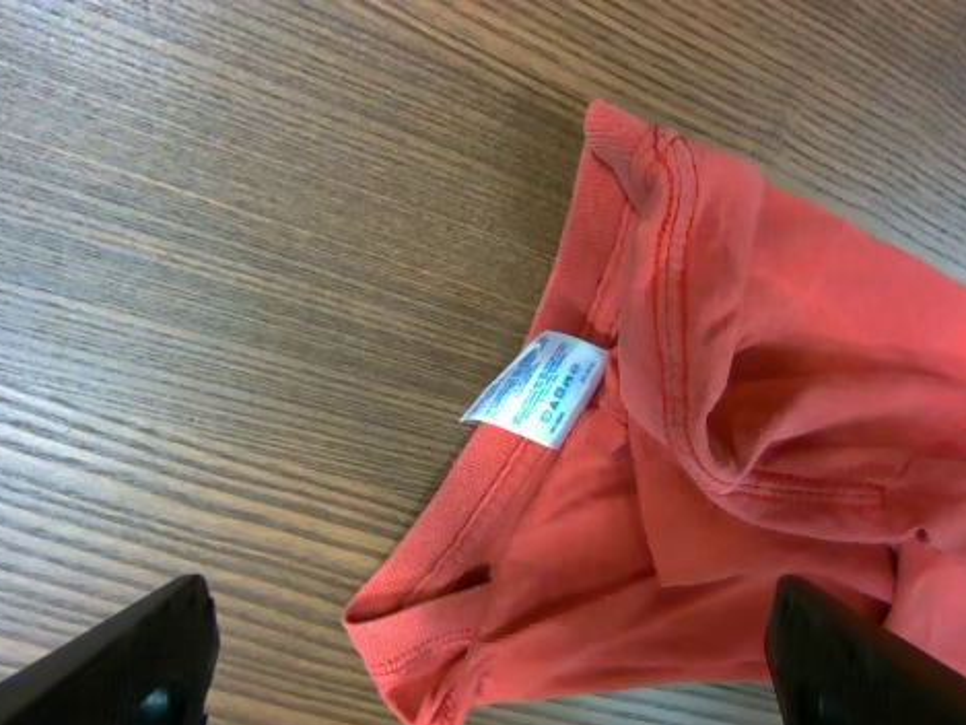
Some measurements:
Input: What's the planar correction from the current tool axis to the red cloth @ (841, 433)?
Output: Right 10.2cm / down 3.0cm.
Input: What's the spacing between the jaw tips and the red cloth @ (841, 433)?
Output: ~14.4cm.
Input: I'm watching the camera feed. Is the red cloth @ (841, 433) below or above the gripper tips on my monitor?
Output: Above.
